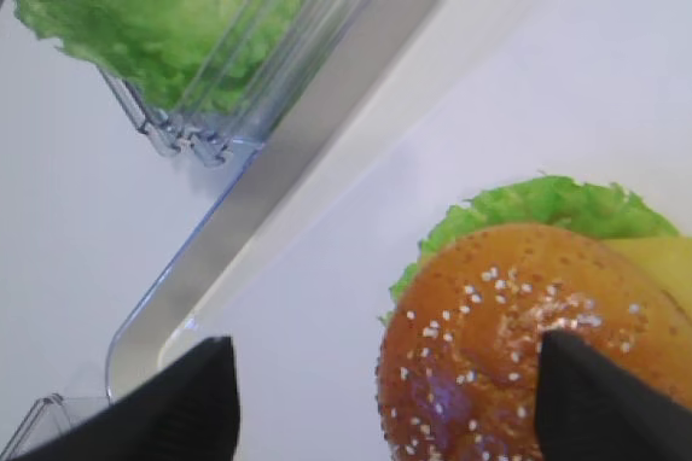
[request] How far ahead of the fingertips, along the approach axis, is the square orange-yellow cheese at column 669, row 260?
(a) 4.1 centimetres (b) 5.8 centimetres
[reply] (a) 4.1 centimetres
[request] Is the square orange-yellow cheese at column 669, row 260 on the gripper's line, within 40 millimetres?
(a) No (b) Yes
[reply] (a) No
